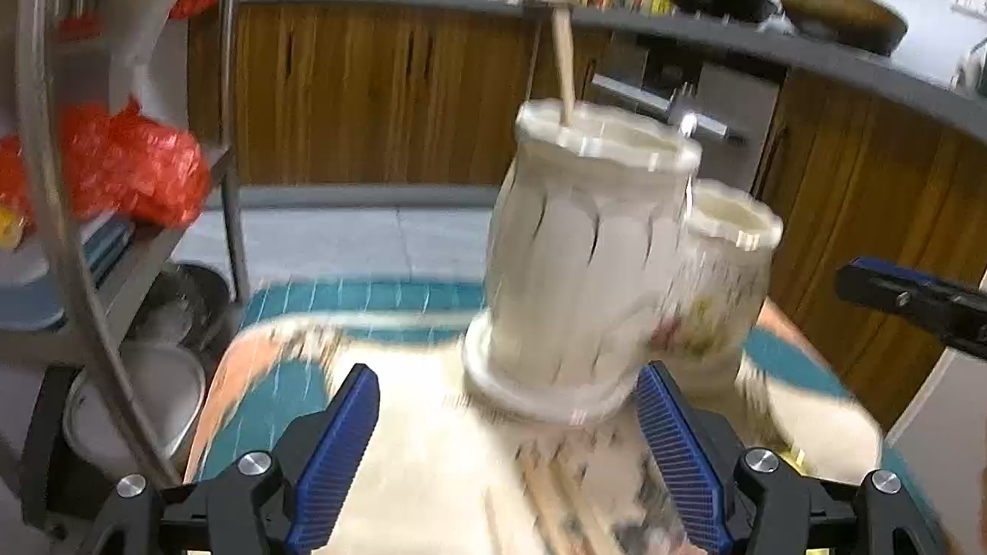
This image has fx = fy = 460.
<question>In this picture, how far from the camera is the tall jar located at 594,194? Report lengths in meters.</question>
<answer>Approximately 0.175 m.</answer>
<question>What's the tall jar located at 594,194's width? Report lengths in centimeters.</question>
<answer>Approximately 8.5 cm.</answer>
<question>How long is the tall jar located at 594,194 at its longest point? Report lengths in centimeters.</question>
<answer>Approximately 16.7 cm.</answer>
